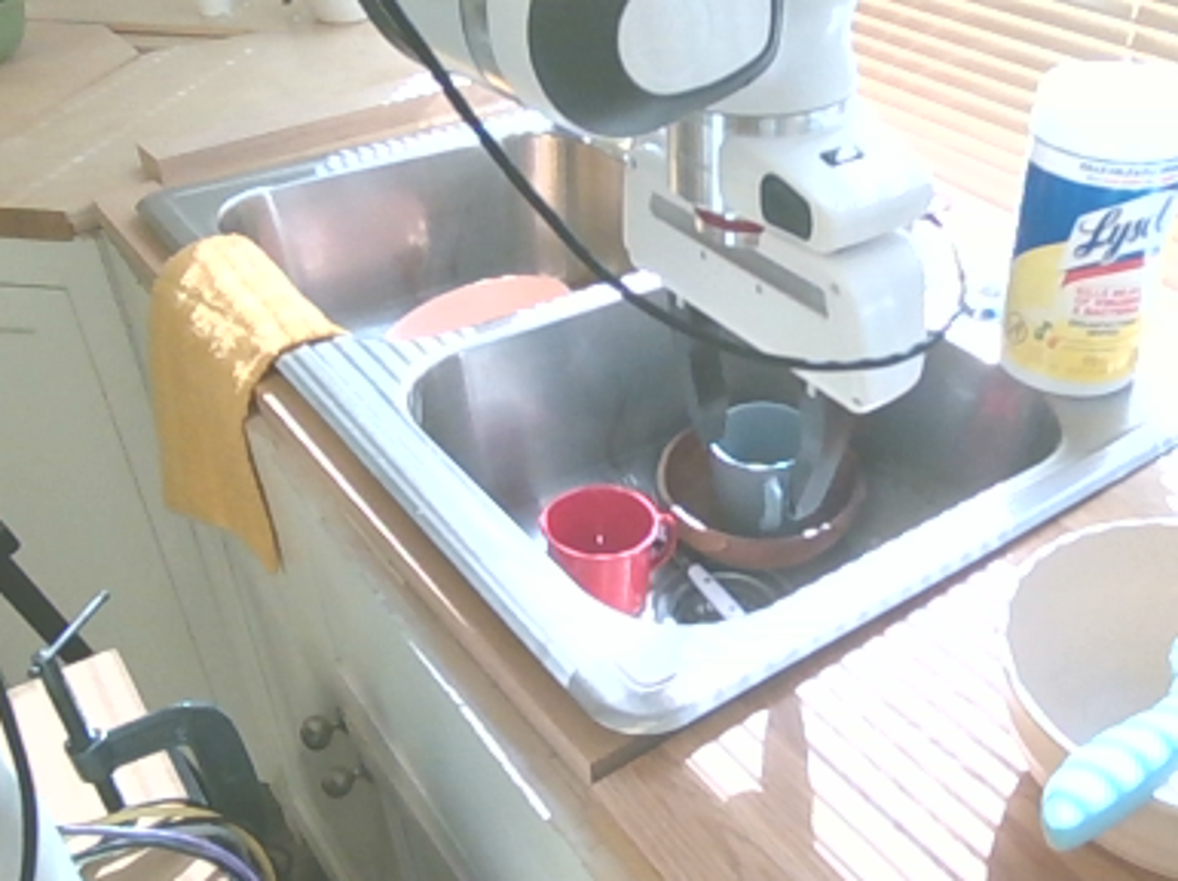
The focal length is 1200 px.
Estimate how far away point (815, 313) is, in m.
0.543
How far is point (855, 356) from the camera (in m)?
0.526
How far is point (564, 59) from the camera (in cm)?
42.2
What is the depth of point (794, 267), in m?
0.548
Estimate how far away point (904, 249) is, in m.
0.517
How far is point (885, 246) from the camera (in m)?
0.514
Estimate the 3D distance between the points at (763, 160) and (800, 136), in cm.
2.1
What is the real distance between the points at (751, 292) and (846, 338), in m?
0.068
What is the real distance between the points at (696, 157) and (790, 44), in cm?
6.6
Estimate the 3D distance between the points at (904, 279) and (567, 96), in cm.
16.7
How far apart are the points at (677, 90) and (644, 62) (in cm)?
1.8
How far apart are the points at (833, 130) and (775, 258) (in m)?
0.066
